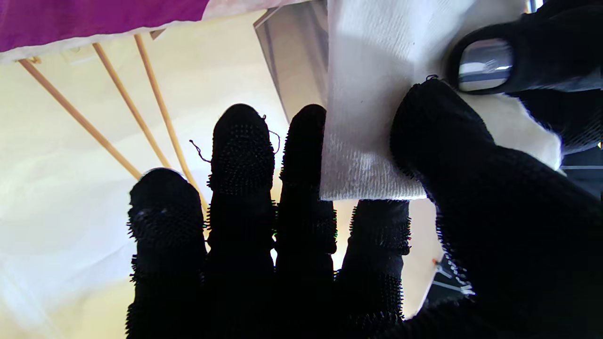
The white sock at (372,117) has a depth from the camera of 3 inches.
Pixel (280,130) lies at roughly 26 inches from the camera.
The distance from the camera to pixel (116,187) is 18 inches.
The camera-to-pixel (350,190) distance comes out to 3 inches.
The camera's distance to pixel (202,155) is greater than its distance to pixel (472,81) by 17 inches.
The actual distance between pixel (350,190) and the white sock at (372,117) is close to 1 inch.
